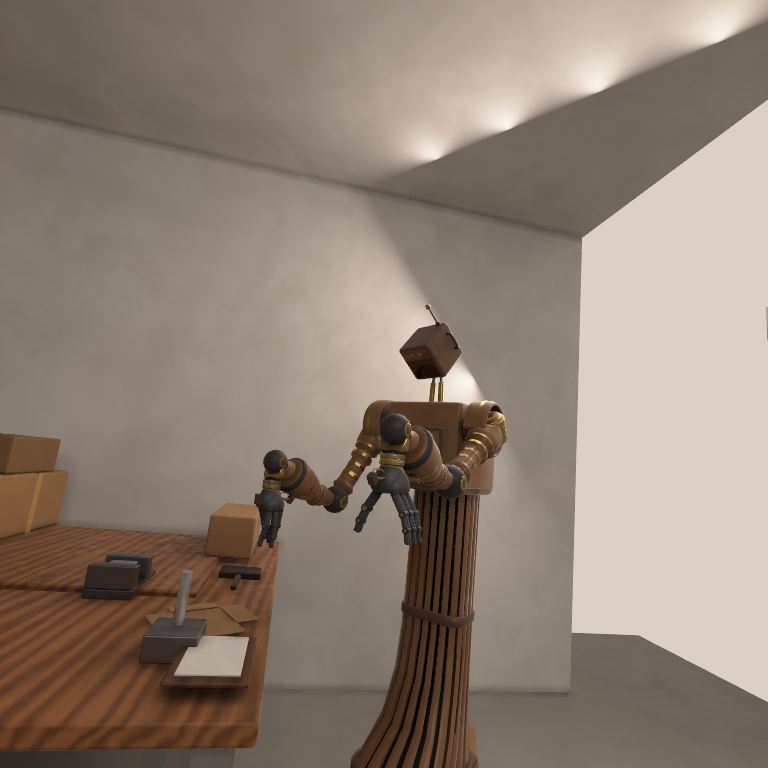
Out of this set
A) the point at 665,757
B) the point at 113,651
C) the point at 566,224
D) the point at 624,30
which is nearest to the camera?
the point at 113,651

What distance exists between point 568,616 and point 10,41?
442.0cm

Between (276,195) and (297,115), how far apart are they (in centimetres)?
56.8

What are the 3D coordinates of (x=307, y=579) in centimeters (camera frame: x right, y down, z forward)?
(-44.3, 113.2, 257.6)

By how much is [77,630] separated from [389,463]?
91.2 centimetres

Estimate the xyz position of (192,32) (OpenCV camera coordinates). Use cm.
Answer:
(-86.8, -159.4, 201.6)

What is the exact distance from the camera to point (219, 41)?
2.047 metres

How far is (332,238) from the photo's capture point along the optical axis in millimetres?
2934

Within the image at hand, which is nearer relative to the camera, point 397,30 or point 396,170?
point 397,30

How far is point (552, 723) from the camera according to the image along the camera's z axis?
7.894 ft

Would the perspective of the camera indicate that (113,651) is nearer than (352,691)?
Yes

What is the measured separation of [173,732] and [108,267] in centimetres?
256.6

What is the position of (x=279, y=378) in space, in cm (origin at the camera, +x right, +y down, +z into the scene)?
(-64.0, -3.4, 272.2)

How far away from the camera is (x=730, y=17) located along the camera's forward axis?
171.5 centimetres

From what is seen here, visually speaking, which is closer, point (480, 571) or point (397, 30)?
point (397, 30)

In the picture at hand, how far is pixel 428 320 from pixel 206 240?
1493 millimetres

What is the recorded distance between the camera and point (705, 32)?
1.780 m

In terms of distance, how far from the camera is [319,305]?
2845 millimetres

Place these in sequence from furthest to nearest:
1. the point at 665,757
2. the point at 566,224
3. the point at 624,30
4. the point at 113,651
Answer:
the point at 566,224 > the point at 665,757 > the point at 624,30 > the point at 113,651

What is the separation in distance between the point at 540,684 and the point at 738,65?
338.0cm

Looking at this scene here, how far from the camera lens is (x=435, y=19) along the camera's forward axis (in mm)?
1842

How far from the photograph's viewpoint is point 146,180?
2.744 meters

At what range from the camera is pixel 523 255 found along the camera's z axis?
3.215 meters
